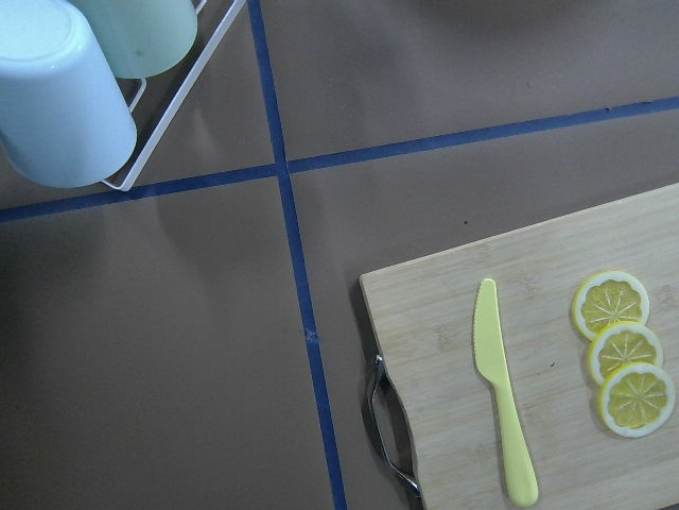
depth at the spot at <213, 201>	0.392m
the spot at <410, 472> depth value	0.392m
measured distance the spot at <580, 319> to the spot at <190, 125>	0.342m
